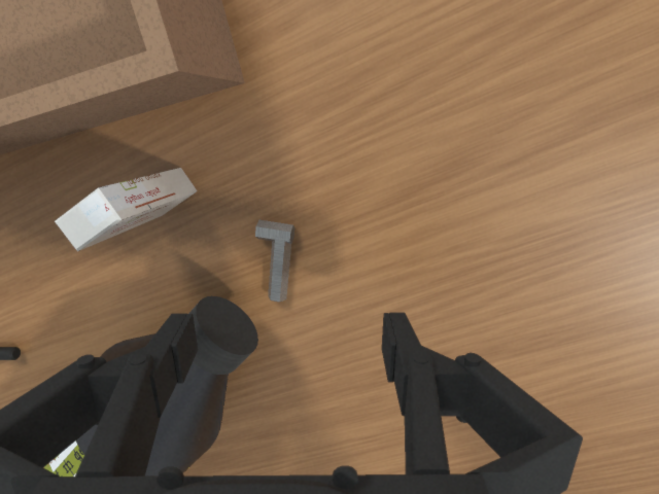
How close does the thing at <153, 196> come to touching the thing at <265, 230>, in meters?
0.031 m
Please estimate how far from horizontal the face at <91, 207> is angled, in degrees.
0°
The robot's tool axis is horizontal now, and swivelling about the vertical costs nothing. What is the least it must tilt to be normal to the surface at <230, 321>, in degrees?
0°
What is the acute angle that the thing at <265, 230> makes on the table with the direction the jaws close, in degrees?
83°
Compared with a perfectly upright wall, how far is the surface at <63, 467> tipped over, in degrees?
71°
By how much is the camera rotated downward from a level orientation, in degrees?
71°
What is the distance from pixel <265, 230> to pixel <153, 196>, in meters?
0.047 m
